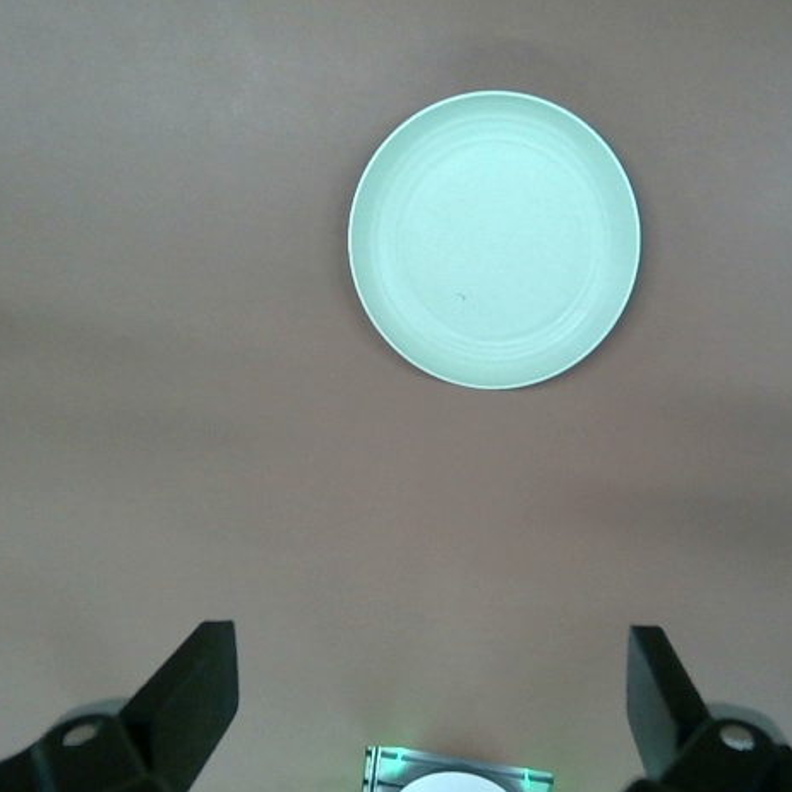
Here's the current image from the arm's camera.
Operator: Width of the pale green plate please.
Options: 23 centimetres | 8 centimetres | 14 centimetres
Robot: 23 centimetres
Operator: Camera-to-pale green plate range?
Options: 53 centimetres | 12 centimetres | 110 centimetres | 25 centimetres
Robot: 53 centimetres
